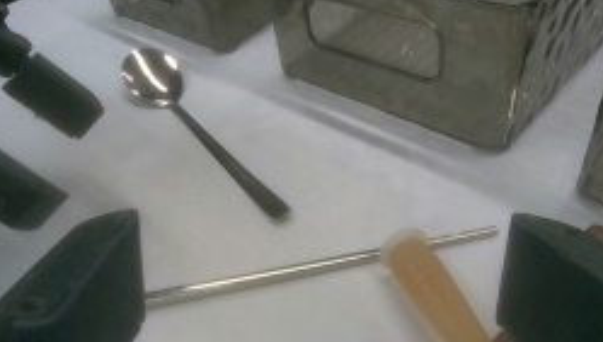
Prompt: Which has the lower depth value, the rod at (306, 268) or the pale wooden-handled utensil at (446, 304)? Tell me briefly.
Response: The pale wooden-handled utensil.

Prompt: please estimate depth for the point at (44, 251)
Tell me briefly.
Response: 25.5 cm or so.

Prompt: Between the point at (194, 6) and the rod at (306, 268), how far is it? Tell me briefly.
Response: approx 21.8 cm

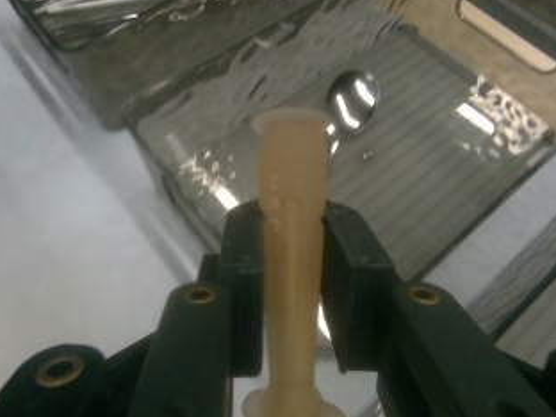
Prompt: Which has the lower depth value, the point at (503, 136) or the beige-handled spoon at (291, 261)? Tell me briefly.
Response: The beige-handled spoon at (291, 261).

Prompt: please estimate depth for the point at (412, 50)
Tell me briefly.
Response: 32.3 cm or so.

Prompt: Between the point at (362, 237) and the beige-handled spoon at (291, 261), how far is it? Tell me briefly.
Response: approx 1.5 cm

